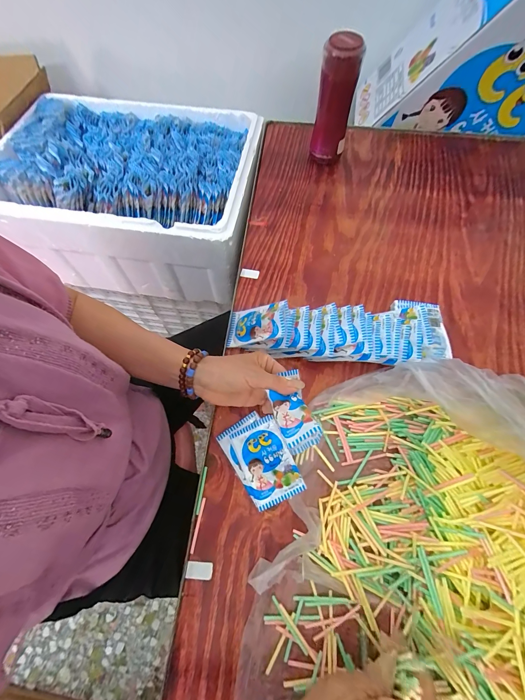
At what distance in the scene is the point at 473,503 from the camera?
32.8 cm

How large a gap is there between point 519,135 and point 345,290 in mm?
594

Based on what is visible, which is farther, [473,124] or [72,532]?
[473,124]

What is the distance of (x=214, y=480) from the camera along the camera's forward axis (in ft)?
1.260

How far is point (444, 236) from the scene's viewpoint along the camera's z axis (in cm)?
54.9

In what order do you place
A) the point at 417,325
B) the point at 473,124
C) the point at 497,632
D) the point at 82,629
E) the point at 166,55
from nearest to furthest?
the point at 497,632
the point at 417,325
the point at 473,124
the point at 82,629
the point at 166,55

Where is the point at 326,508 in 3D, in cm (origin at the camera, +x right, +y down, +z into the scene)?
(8.1, 20.1, 36.3)

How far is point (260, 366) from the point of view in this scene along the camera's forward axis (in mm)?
351

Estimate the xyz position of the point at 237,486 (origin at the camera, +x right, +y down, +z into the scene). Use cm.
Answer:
(-3.3, 18.0, 37.9)

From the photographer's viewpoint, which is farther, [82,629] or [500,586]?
[82,629]

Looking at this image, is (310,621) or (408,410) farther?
(408,410)

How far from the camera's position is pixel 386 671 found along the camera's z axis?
25.7 centimetres

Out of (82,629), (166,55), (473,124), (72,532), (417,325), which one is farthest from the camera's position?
(166,55)

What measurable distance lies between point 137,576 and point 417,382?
1.616 feet

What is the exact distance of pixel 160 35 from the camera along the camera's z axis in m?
0.977

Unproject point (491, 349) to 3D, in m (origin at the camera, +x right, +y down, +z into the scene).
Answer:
(0.367, -0.001, 0.458)

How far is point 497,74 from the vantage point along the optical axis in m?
0.558

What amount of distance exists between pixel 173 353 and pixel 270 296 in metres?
0.213

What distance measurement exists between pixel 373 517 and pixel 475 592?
11.2cm

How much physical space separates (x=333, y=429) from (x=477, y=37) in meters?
0.732

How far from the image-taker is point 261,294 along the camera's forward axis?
1.631ft

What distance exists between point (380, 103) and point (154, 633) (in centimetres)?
150.4

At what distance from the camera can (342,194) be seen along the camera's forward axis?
600 millimetres
